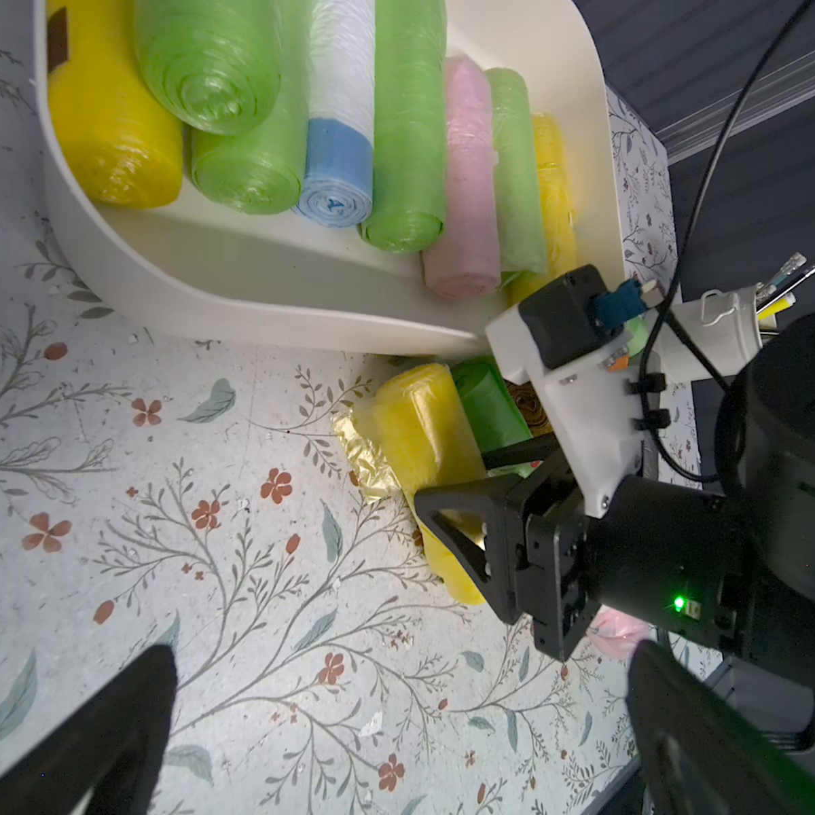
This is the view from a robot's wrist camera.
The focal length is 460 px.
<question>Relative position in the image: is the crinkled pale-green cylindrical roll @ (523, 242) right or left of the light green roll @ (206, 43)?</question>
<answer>Right</answer>
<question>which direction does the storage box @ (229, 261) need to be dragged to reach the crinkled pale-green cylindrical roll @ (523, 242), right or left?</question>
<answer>Right</answer>
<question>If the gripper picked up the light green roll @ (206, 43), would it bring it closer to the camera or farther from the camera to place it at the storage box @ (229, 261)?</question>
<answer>Farther</answer>
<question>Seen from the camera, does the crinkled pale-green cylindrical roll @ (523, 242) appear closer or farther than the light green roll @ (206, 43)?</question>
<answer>Farther</answer>
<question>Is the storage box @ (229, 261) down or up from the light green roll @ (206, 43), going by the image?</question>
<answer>Down</answer>
